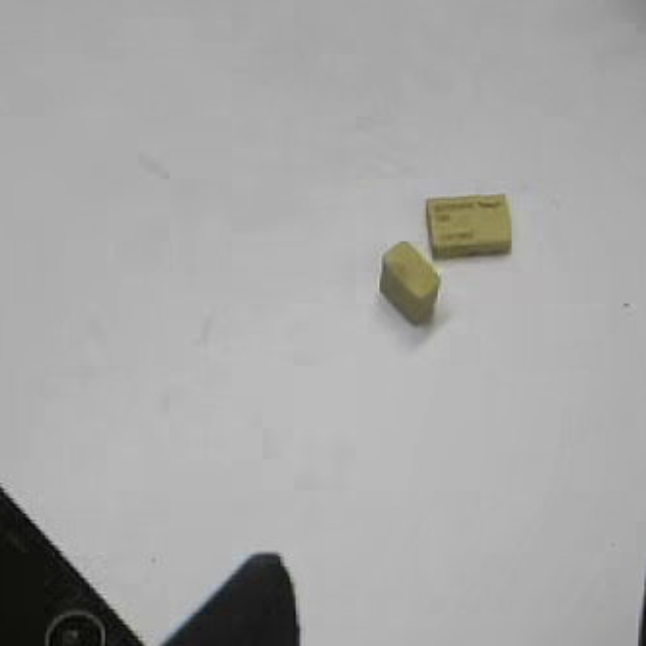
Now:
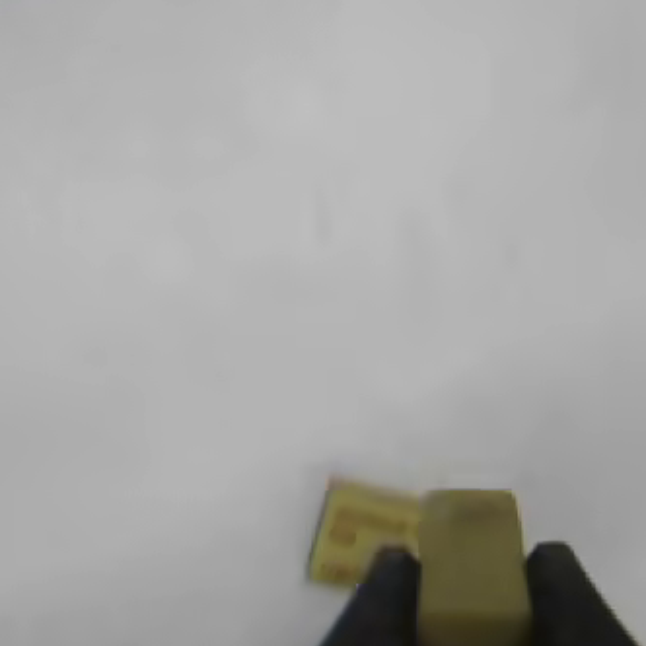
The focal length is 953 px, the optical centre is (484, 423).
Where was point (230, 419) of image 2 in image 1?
[365, 174]
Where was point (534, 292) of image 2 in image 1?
[505, 79]
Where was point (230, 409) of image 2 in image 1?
[364, 169]
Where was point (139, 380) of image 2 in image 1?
[314, 163]
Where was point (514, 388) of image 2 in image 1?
[509, 130]
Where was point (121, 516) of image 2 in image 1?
[321, 235]
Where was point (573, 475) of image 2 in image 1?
[555, 169]
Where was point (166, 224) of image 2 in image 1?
[311, 85]
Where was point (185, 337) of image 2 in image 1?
[332, 138]
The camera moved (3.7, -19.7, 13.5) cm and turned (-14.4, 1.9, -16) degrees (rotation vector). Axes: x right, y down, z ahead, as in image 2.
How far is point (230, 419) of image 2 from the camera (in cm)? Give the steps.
In image 1: (365, 174)
Lens distortion: small
Corrected for the turn = (365, 174) rotated by (14.4, -1.9, 16) degrees = (436, -136)
Parallax in y = -136 - 419 = -555 px
Pixels from centre = -136 - 423 = -559 px
Depth = (focal length * move down - pixels from centre * move ahead) / parallax = (953 * (-19.7) - (-559) * 13.5) / (-555) = (-18774.1 - (-7546.5)) / (-555) = -11227.6 / (-555) = 20.2 cm
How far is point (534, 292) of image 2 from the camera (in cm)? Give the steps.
In image 1: (505, 79)
Lens distortion: small
Corrected for the turn = (505, 79) rotated by (14.4, -1.9, 16) degrees = (617, -203)
Parallax in y = -203 - 292 = -495 px
Pixels from centre = -203 - 423 = -626 px
Depth = (focal length * move down - pixels from centre * move ahead) / parallax = (953 * (-19.7) - (-626) * 13.5) / (-495) = (-18774.1 - (-8451)) / (-495) = -10323.1 / (-495) = 20.9 cm
